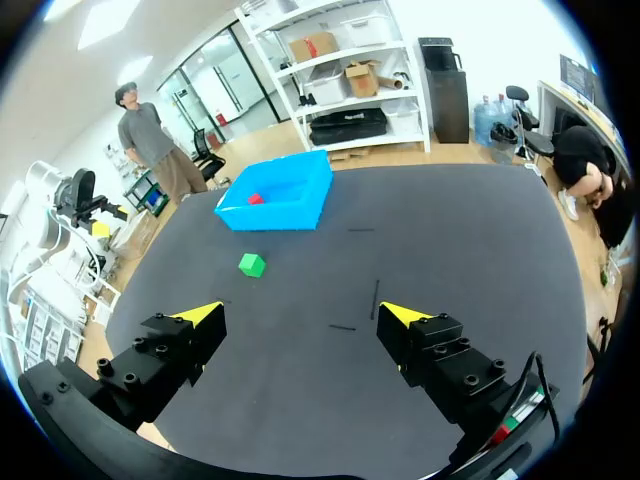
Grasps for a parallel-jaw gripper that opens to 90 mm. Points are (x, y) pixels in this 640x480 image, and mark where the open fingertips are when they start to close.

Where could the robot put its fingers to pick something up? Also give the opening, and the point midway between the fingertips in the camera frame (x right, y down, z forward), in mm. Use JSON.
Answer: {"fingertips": [[240, 271], [270, 263]], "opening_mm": 65, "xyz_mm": [-96, 62, 369]}

